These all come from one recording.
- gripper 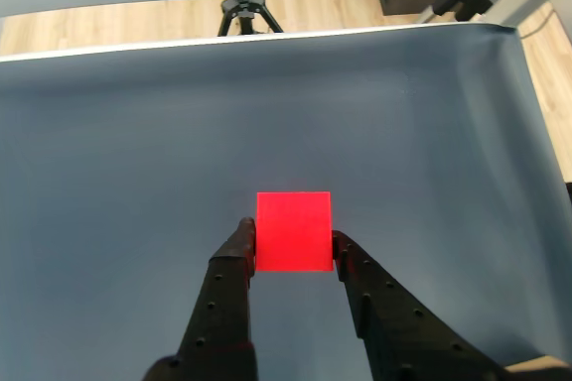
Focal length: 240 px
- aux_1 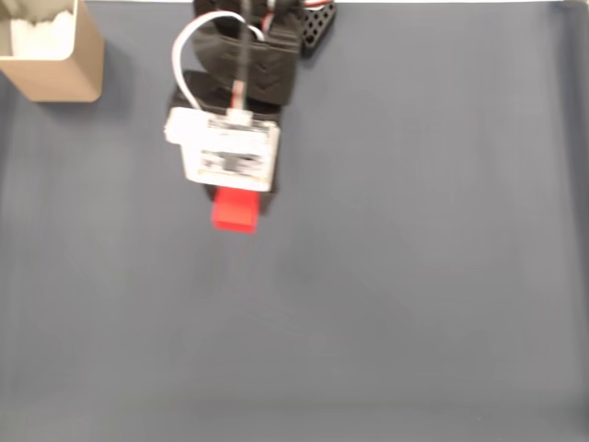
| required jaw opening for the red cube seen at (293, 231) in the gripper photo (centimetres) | 3.6 |
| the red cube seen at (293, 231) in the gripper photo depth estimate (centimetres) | 11.9 |
